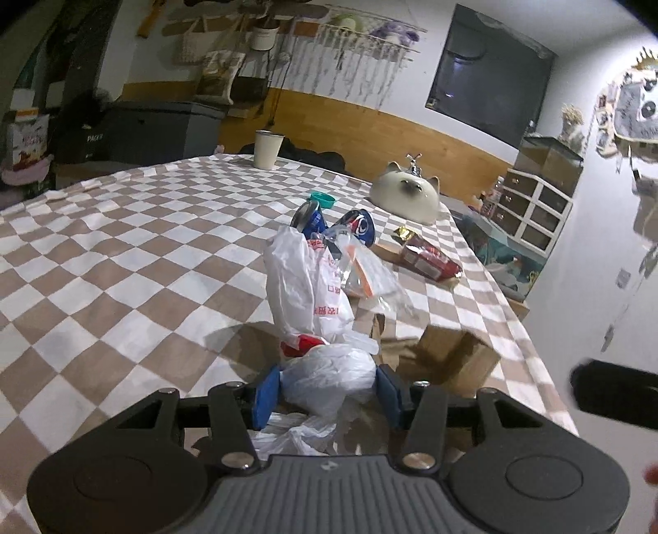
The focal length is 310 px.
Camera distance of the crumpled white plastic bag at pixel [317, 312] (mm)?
Roughly 152 mm.

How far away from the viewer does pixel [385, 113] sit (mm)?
Looks like 1407 mm.

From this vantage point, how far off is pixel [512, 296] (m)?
1.175 m.

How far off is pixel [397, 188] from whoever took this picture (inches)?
Depth: 26.0 in.

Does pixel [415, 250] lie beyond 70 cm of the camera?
no

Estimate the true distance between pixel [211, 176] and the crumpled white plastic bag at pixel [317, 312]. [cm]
The distance is about 55.3 cm.

